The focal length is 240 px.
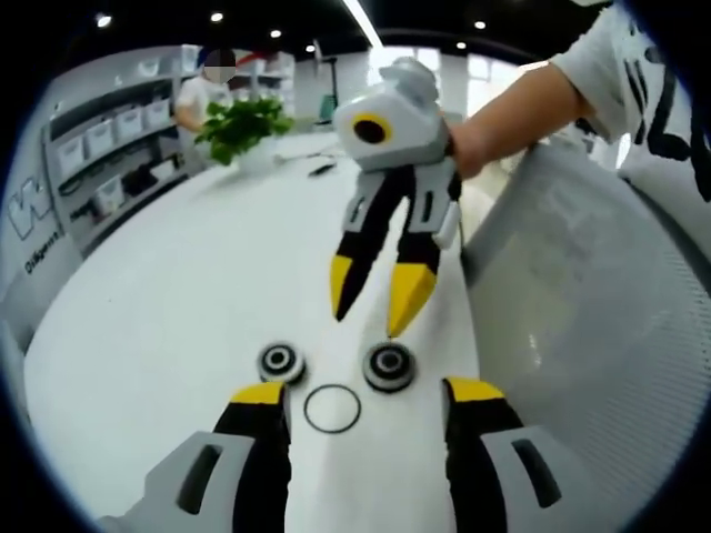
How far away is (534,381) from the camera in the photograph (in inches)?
5.75

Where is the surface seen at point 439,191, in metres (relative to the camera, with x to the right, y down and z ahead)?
(0.053, -0.056, 0.149)

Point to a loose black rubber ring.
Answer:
[306,410]

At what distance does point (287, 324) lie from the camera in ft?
0.75

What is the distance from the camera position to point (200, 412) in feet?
0.48

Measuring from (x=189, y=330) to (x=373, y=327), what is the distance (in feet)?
0.71

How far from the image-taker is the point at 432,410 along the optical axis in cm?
15.6

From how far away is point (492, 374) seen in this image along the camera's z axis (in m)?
0.19

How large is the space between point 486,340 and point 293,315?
0.681ft

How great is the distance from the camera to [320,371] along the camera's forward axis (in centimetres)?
18.8

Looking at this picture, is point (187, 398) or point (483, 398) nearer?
point (483, 398)

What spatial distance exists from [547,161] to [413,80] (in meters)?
0.18

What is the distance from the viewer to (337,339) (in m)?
0.21

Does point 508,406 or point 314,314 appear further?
point 314,314

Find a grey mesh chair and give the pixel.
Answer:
(579, 288)

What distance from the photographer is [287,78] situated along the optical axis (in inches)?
117.12

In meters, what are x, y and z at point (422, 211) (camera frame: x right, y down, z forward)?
(0.041, -0.041, 0.152)

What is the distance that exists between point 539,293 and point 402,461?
0.19 metres

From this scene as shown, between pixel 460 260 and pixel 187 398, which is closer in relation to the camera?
pixel 187 398
